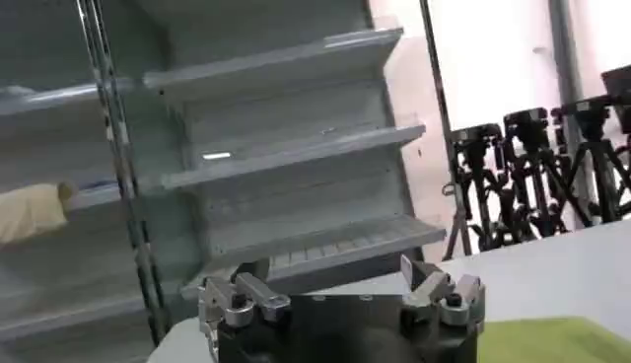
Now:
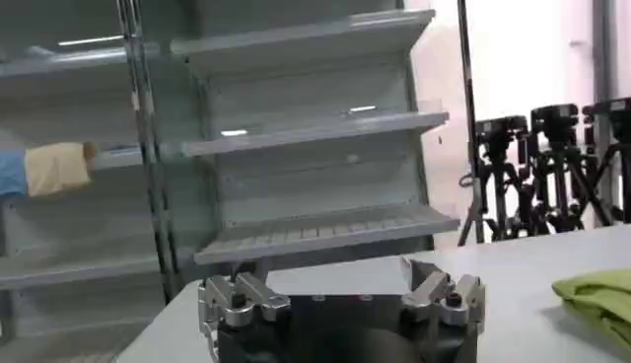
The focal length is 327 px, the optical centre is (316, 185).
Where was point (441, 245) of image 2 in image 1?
[430, 255]
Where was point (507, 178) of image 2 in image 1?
[487, 184]
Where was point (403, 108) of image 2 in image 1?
[381, 123]
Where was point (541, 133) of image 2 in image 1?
[515, 138]
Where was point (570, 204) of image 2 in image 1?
[549, 204]
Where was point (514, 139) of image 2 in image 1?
[490, 145]
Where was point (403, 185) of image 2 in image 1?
[388, 199]
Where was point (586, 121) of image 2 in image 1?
[555, 123]
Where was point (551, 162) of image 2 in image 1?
[527, 165]
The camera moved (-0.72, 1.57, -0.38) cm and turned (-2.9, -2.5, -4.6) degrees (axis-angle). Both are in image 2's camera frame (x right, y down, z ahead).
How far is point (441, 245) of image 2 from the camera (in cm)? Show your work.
Match in image 1: (430, 255)
Lens distortion: small
Corrected for the turn = (430, 255) rotated by (2.9, 2.5, 4.6) degrees = (440, 248)
Shift in y = 248 - 245 = 3 px, too small to triangulate
Depth ≈ 148.3 cm
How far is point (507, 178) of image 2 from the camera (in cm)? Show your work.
Match in image 1: (487, 184)
Lens distortion: small
Corrected for the turn = (487, 184) rotated by (2.9, 2.5, 4.6) degrees = (506, 182)
Shift in y = 182 - 178 = 4 px, too small to triangulate
Depth ≈ 122.3 cm
